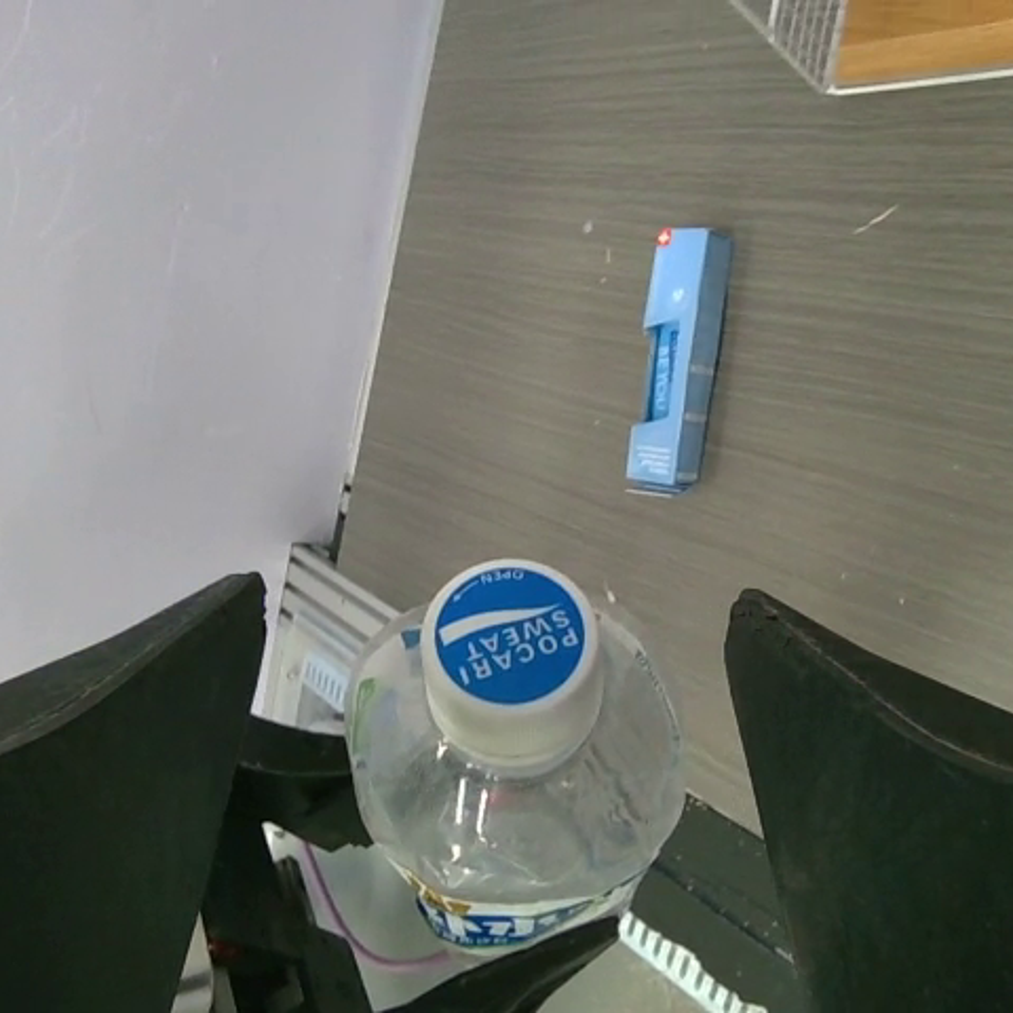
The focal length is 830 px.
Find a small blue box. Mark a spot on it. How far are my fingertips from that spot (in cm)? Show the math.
Where the fingertips would meet: at (489, 605), depth ≈ 14.9 cm
Small blue box: at (693, 262), depth ≈ 50.7 cm
Ahead = object depth - fingertip depth = 50.7 - 14.9 = 35.8 cm
Right of the fingertips ≈ 11.8 cm
Down from the fingertips ≈ -16.7 cm
Total distance = √(ahead² + right² + down²) = √(35.8² + 11.8² + (-16.7)²) = 41.2 cm
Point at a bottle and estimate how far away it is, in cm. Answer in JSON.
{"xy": [513, 729], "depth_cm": 14.7}
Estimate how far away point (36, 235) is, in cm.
61.3
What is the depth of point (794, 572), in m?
0.497
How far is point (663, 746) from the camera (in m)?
0.171
